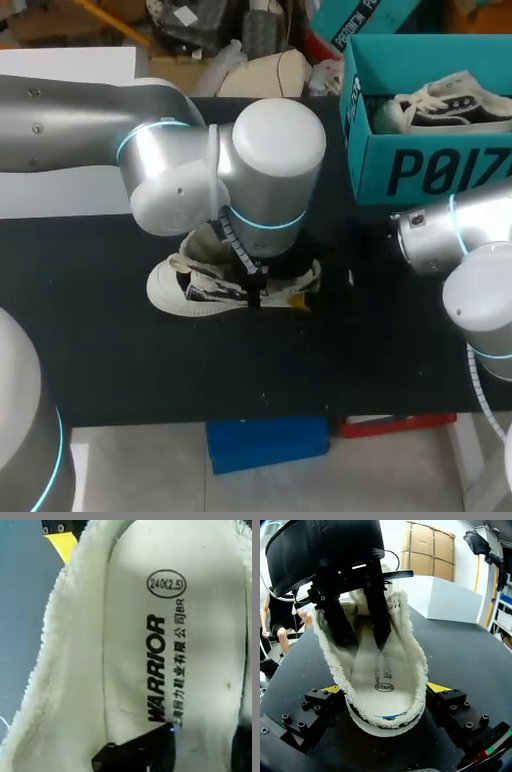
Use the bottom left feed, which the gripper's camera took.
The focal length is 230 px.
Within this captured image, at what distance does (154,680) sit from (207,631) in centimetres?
3.1

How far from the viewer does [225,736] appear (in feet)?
0.29

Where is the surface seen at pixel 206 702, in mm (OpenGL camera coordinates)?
(33, -24, -91)

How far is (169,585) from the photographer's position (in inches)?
3.49

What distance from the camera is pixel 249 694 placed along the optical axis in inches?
3.15

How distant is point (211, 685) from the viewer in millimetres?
88

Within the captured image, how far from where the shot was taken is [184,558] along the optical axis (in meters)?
0.08

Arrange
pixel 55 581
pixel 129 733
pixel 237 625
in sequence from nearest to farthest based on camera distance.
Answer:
pixel 237 625
pixel 129 733
pixel 55 581

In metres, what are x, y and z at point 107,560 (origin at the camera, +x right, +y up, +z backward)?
(-0.010, 0.037, -0.097)

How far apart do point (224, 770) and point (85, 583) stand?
105mm

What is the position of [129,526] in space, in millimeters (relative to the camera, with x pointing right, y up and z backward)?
(-2, 52, -91)

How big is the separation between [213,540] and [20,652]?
0.17m

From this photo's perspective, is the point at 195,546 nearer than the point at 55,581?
Yes

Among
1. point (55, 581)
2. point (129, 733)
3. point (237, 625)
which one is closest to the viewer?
point (237, 625)

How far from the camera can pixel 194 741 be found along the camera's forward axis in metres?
0.10

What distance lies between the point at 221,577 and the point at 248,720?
0.06 m

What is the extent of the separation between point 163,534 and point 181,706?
0.07 meters

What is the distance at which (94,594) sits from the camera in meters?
0.10

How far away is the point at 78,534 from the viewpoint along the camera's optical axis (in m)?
0.09

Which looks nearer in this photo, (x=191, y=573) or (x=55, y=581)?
(x=191, y=573)

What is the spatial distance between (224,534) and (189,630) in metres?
0.04

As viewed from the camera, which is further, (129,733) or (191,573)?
(129,733)

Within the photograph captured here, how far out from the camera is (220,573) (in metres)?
0.08
